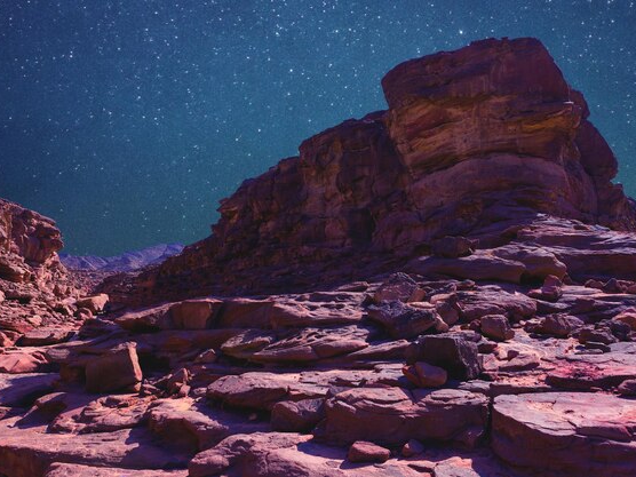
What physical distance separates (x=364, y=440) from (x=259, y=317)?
21.1 feet

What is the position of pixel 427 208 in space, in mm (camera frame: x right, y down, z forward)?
(6775, -1841, 26079)

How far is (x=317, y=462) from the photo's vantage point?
5.38 meters

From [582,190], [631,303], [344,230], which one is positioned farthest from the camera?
[344,230]

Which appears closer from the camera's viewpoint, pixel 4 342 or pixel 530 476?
pixel 530 476

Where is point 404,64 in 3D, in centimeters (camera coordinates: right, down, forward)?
(593, -1192, 2888)

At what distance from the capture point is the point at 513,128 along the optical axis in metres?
23.8

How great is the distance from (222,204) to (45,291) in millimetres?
19474

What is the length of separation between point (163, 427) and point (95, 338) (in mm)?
7999

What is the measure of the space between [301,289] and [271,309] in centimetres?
1272

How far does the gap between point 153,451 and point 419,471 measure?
4.50 metres

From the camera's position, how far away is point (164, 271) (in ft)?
154

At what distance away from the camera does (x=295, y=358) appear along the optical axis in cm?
905

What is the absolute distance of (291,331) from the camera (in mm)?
10366

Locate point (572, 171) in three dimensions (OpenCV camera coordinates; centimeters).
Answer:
(1670, -443, 2742)

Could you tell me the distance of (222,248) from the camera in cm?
4291

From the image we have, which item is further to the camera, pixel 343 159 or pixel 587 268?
pixel 343 159

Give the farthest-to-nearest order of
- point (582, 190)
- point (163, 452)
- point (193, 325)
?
point (582, 190) > point (193, 325) > point (163, 452)

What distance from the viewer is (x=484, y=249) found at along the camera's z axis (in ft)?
52.1

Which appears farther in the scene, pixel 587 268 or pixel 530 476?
pixel 587 268

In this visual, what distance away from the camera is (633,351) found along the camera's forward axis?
24.2ft

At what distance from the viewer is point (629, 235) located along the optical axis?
15531mm

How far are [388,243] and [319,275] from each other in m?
4.69
